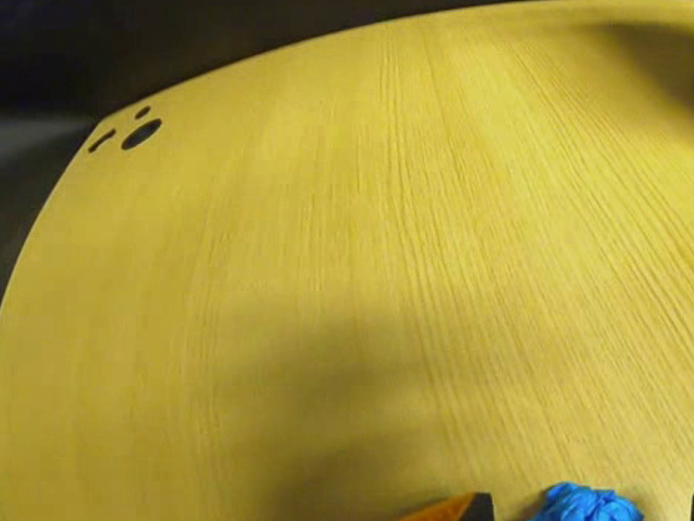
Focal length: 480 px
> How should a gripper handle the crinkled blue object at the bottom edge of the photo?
Grip it gently, since it looks soft and crumpled and could be squashed.
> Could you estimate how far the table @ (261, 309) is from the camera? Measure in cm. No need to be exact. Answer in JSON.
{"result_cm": 25}
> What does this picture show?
It shows a mostly bare, yellowish wood-grain surface with dark cut-outs in one corner, a dark background, and a crinkled blue object and an orange and black item partly visible at the bottom edge.
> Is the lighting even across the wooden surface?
No, there are soft, dark shadows on parts of it while other areas are brighter.
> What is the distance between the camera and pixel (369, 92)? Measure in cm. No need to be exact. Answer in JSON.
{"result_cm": 37}
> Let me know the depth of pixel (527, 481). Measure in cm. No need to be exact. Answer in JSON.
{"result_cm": 15}
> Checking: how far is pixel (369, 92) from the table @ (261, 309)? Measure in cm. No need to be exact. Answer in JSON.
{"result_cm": 23}
